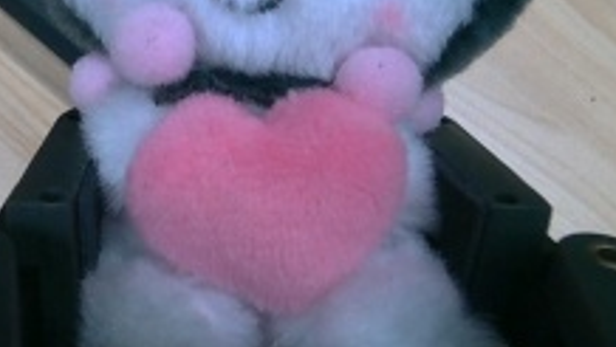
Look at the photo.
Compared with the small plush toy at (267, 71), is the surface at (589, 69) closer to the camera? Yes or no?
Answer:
No
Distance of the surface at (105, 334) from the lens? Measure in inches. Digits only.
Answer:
3.0
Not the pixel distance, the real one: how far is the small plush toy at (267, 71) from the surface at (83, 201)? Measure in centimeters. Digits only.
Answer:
3.0
